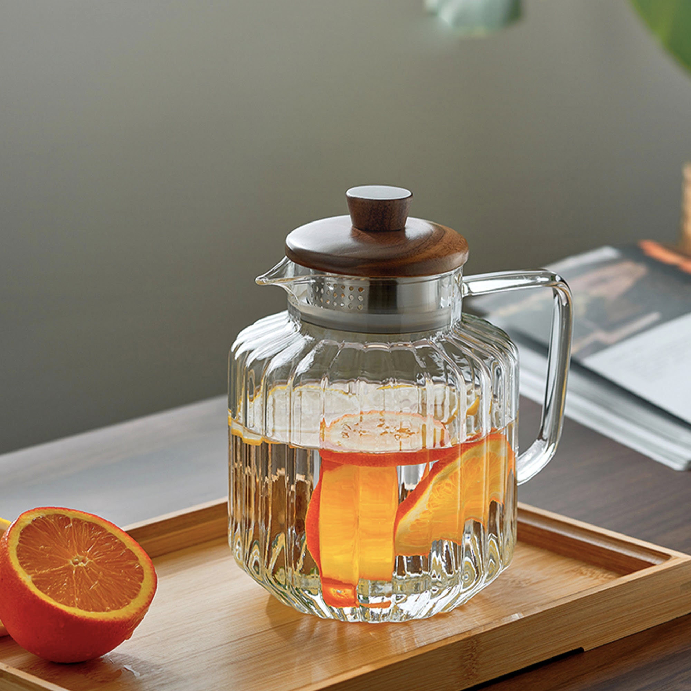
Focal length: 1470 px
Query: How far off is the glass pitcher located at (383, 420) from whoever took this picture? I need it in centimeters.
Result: 70.2 cm
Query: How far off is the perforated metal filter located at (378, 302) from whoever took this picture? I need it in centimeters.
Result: 68.2 cm
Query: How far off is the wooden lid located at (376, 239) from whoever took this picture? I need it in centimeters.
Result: 68.1 cm
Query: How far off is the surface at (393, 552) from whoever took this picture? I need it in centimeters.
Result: 70.6 cm
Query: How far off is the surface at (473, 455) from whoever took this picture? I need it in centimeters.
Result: 71.1 cm
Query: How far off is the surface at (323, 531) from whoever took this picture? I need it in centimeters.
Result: 70.4 cm
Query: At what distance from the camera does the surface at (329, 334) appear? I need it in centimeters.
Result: 70.9 cm
